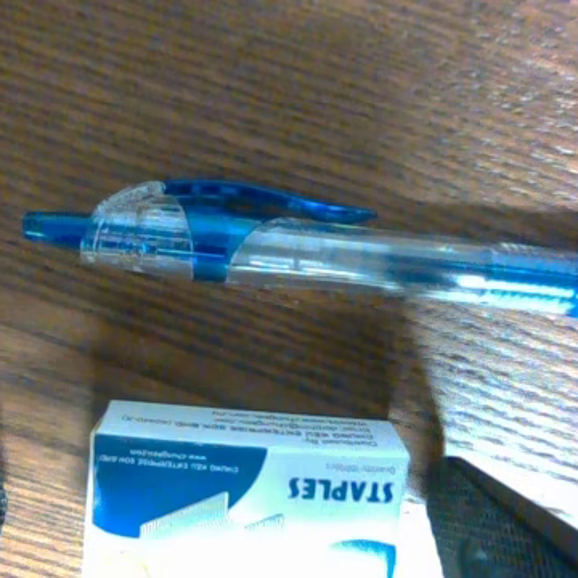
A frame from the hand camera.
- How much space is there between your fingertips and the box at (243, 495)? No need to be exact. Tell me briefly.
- Right now, the box at (243, 495) is 1 cm from the gripper tips.
